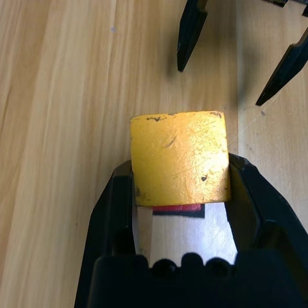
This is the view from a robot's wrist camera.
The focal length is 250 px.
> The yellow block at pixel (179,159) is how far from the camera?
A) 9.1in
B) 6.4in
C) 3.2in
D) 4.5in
D
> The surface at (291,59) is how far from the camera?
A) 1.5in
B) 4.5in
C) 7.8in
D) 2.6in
C
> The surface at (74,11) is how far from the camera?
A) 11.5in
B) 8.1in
A
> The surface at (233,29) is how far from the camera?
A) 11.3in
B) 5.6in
A
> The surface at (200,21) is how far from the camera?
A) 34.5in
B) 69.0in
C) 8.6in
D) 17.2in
C
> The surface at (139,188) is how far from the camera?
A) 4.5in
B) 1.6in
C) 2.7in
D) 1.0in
A
